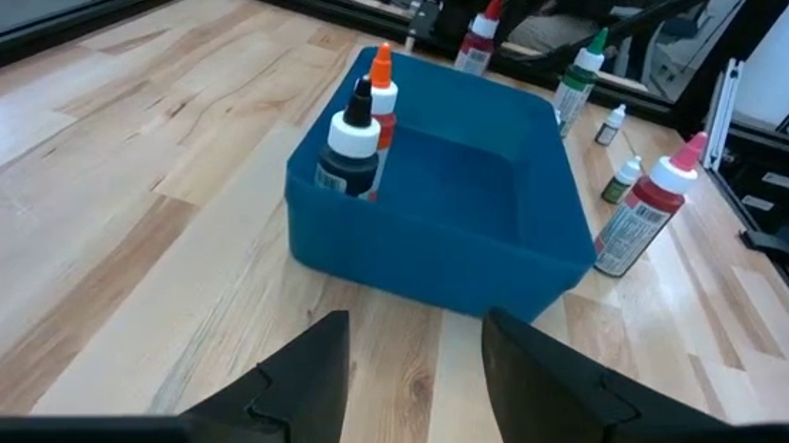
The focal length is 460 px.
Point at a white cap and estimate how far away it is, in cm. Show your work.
Position in the image: (351, 140)
Edge pixels: (330, 130), (376, 143)
Apparent span = √((376 - 330)² + (143 - 130)²) = 48 px
Physical span ≈ 2.6 cm
Depth = focal length · physical span / apparent span = 460 · 2.6 / 48 = 24.9 cm
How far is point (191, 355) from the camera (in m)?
0.237
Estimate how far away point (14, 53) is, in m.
0.404
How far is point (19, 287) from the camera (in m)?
0.241
